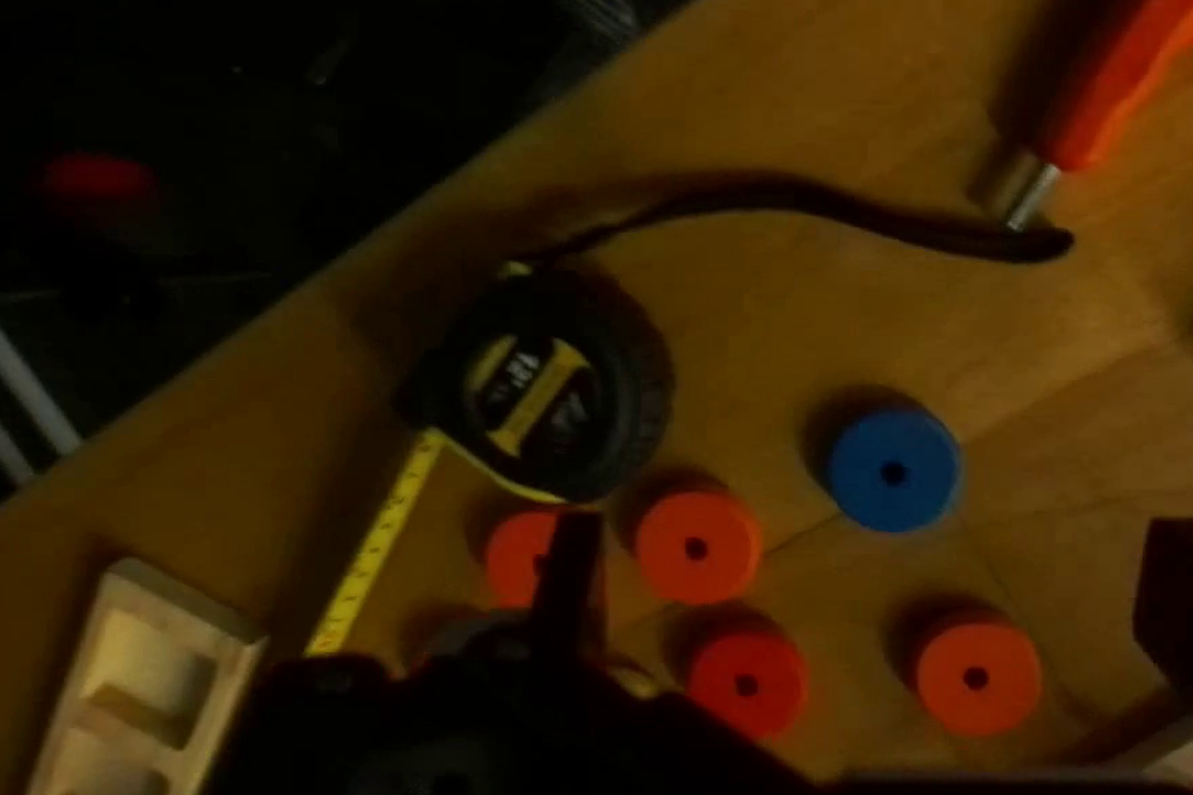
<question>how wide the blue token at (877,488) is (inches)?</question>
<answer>1.5 inches.</answer>
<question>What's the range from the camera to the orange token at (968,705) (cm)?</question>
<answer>30.3 centimeters.</answer>
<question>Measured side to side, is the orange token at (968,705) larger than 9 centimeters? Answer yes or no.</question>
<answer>No.</answer>
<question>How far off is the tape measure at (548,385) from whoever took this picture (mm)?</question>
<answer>270 millimeters.</answer>
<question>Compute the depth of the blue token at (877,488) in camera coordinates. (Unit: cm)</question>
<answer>28.9 centimeters.</answer>
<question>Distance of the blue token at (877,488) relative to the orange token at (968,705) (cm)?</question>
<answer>7.5 centimeters.</answer>
